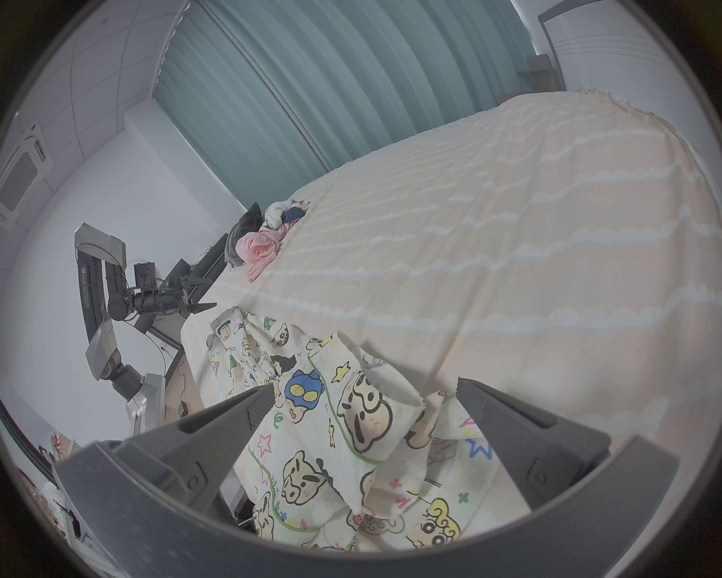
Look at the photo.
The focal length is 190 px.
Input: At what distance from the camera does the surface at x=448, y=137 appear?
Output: Roughly 587mm.
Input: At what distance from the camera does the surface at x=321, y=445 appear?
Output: Roughly 133mm.
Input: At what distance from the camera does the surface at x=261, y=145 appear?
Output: Roughly 1526mm.
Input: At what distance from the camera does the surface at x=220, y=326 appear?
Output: Roughly 408mm.
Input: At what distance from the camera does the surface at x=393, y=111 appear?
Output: Roughly 1024mm.
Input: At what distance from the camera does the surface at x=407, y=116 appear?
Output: Roughly 1023mm.
